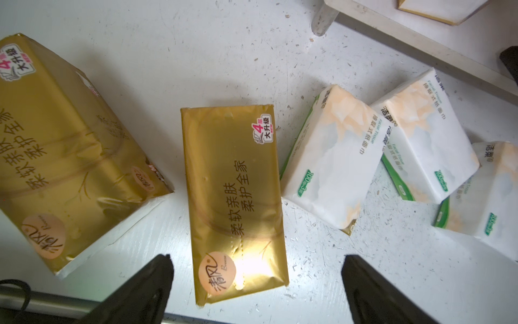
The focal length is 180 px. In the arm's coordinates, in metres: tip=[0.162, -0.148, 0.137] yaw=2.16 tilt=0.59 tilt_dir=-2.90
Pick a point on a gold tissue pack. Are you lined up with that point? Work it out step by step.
Gold tissue pack: pixel (240, 265)
Going straight down, the gripper lands at: (243, 232)
Error right in the picture ≈ -0.003 m
Error up in the picture ≈ -0.024 m
Picture right, in the arm's axes = (cos(yaw), sin(yaw)) = (cos(2.16), sin(2.16)) = (-0.556, 0.831)
Picture up, in the arm's axes = (-sin(yaw), cos(yaw)) = (-0.831, -0.556)
Move = error right · picture right + error up · picture up = -0.003 · (-0.556, 0.831) + (-0.024) · (-0.831, -0.556) = (0.022, 0.011) m
Target = tip + move = (0.162, -0.148) + (0.022, 0.011) = (0.184, -0.137) m
Distance to move = √(0.022² + 0.011²) = 0.025 m
Lined up (within 0.02 m)? 0.025 ≥ 0.02, so no
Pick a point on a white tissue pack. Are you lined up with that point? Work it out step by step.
White tissue pack: pixel (330, 166)
Going straight down, the gripper lands at: (243, 232)
Error right in the picture ≈ 0.093 m
Error up in the picture ≈ 0.052 m
Picture right, in the arm's axes = (cos(yaw), sin(yaw)) = (cos(2.16), sin(2.16)) = (-0.556, 0.831)
Picture up, in the arm's axes = (-sin(yaw), cos(yaw)) = (-0.831, -0.556)
Move = error right · picture right + error up · picture up = 0.093 · (-0.556, 0.831) + 0.052 · (-0.831, -0.556) = (-0.095, 0.048) m
Target = tip + move = (0.162, -0.148) + (-0.095, 0.048) = (0.067, -0.100) m
Distance to move = √((-0.095)² + 0.048²) = 0.106 m
Lined up (within 0.02 m)? 0.106 ≥ 0.02, so no
